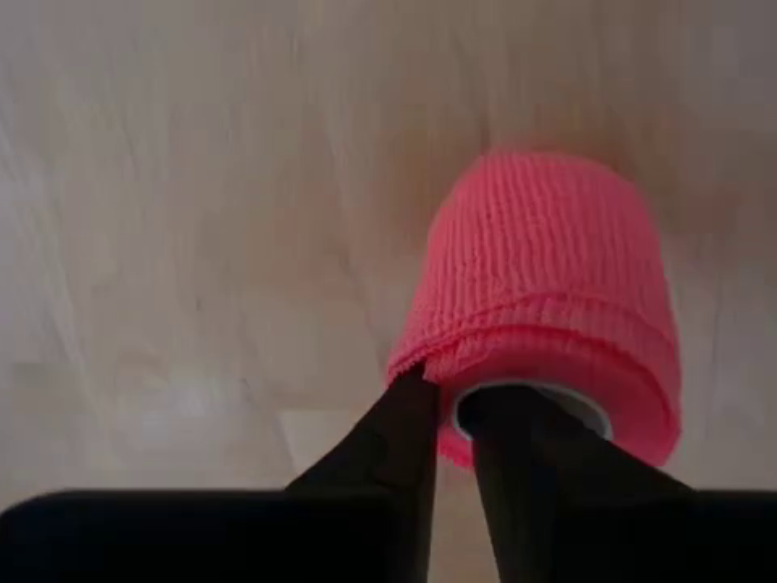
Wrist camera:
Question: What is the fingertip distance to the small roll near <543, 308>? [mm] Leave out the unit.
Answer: 30

